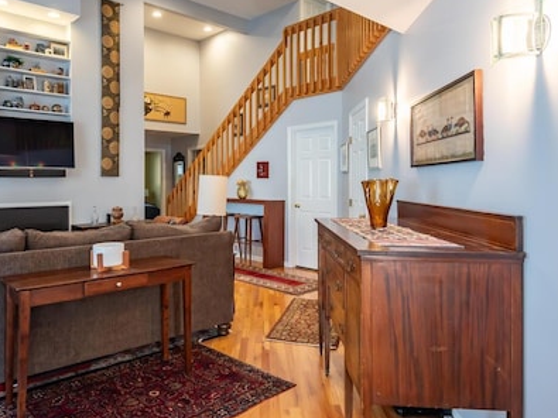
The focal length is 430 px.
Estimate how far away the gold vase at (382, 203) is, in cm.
245.1
